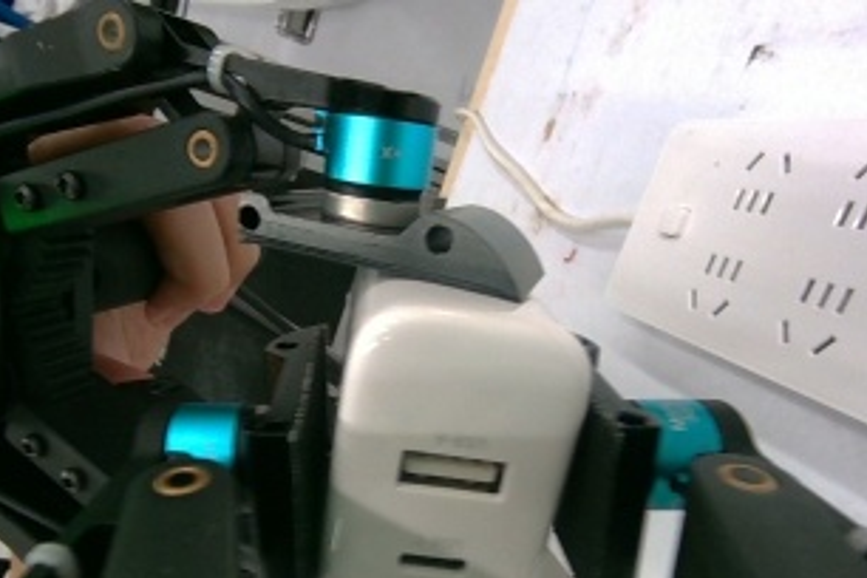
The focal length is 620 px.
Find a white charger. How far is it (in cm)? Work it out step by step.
Location: (468, 372)
Edge pixels: (331, 458), (559, 487)
Apparent size = √((559 - 331)² + (487 - 458)²) = 230 px
Real size ≈ 2.2 cm
Distance from the camera = focal length · real size / apparent size = 620 · 2.2 / 230 = 5.9 cm
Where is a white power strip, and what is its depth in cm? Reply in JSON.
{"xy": [789, 262], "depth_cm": 20.3}
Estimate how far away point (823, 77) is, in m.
0.239
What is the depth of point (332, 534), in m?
0.064
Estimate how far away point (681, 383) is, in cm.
27.0
